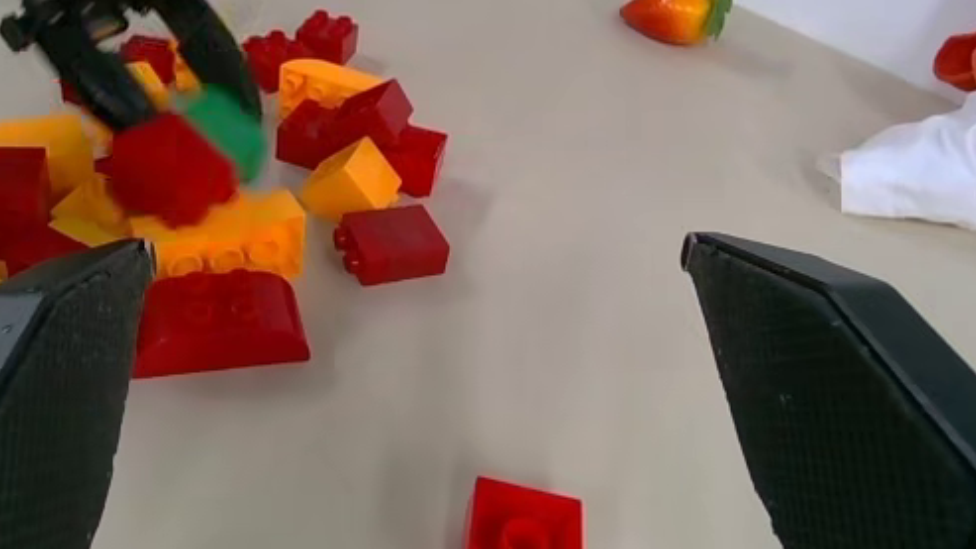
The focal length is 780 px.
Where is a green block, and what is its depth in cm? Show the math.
Pixel: (214, 115)
Endpoints: (196, 94), (262, 163)
Apparent span = sqrt((262 - 196)^2 + (163 - 94)^2) = 95 px
Real span ≈ 4.2 cm
Distance = focal length * real span / apparent span = 780 * 4.2 / 95 = 34.5 cm
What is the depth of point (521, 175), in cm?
40.5
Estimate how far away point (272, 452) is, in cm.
25.0
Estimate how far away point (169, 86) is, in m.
0.413
